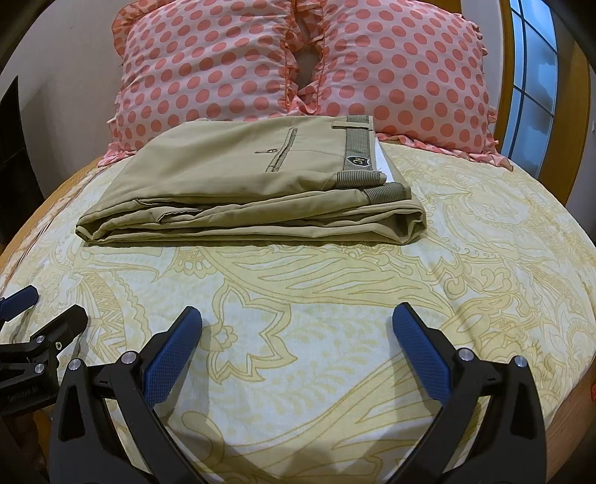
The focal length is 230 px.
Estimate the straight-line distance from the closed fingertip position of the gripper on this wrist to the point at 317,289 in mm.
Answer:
14

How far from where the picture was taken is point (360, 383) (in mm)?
90

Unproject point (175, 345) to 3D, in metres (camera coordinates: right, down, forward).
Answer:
(-0.051, 0.042, 0.077)

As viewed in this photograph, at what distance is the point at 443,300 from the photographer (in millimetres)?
121

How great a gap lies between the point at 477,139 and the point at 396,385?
48.4cm

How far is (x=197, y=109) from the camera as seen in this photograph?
348mm

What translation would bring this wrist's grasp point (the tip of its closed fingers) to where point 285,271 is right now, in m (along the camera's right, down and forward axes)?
(-0.010, -0.019, 0.014)

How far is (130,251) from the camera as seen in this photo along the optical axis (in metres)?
0.15

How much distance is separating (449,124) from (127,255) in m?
0.51

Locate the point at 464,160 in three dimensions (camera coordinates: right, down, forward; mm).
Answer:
(309, -155, 328)

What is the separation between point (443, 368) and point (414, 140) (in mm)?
415

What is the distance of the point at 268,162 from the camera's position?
0.700 feet

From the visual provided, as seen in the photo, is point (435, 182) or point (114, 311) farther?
point (435, 182)

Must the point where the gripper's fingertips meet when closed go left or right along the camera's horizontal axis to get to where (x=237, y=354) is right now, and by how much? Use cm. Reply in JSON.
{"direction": "left", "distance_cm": 3.2}

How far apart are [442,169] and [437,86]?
0.18m

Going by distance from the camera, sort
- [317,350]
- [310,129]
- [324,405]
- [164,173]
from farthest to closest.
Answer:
[310,129], [164,173], [317,350], [324,405]

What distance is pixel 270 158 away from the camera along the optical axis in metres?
0.22

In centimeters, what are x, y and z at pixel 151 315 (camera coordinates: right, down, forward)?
(-9.0, 4.4, 11.4)

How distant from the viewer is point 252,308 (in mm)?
123

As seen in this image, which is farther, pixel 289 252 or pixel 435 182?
pixel 435 182

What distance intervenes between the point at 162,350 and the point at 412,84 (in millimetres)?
465

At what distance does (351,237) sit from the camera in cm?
16.1

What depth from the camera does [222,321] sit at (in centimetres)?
11.6

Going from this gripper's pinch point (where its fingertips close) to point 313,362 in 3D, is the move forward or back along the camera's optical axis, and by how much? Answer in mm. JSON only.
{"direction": "back", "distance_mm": 29}

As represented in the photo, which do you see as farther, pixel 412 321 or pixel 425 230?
pixel 425 230

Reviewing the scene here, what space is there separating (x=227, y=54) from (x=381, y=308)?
470 millimetres

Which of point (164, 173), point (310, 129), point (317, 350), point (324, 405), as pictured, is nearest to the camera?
point (324, 405)
